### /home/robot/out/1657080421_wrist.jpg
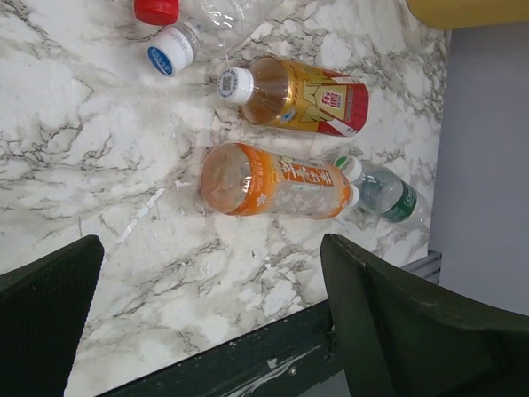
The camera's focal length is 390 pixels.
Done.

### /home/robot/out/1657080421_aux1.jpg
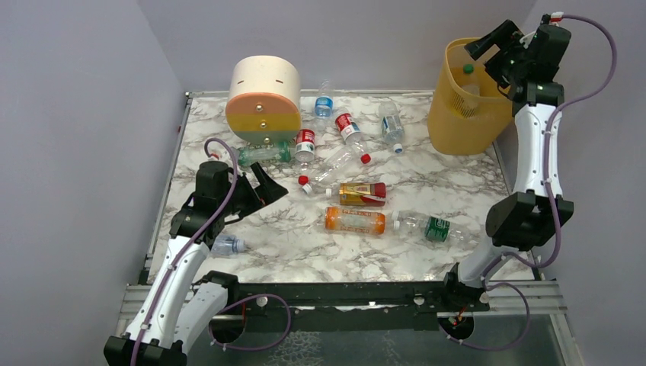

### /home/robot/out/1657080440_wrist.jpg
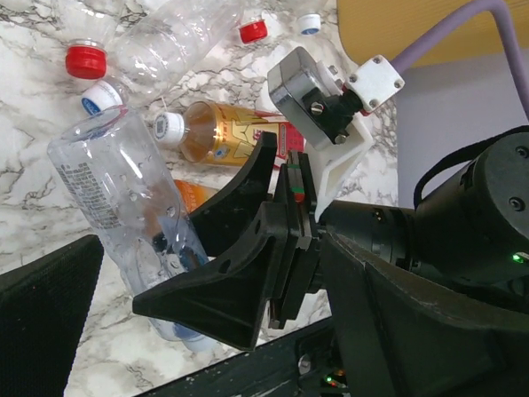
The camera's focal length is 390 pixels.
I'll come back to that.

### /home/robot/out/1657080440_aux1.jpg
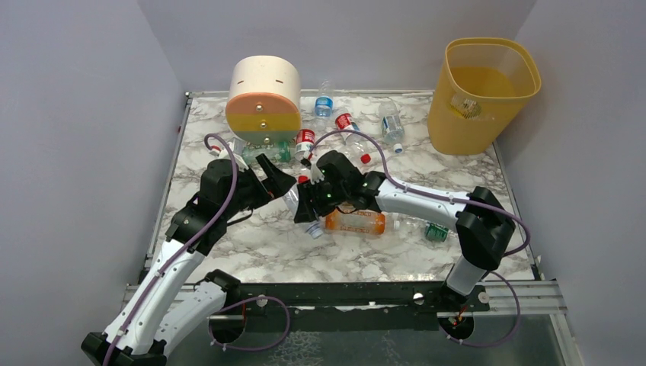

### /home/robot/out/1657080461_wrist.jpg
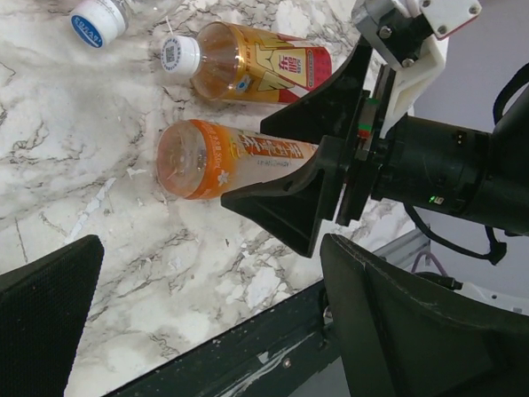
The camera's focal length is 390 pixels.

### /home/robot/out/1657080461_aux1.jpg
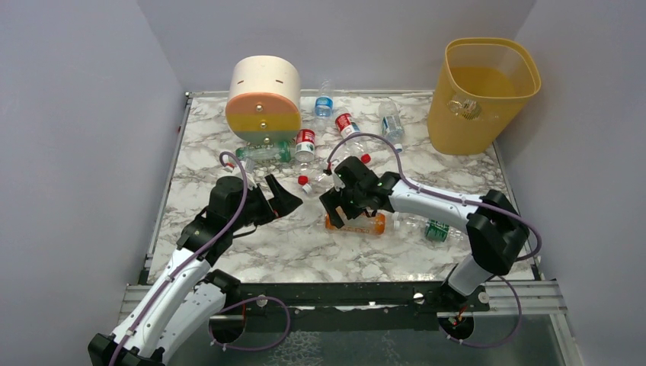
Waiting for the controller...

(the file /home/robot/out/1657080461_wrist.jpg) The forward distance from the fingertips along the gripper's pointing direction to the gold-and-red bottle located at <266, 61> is 21.5 cm.
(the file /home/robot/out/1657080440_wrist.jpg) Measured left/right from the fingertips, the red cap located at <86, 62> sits 10.6 cm left.
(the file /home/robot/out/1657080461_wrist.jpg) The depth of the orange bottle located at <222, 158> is 29.8 cm.
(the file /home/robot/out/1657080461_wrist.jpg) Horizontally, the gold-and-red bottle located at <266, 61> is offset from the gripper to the right.
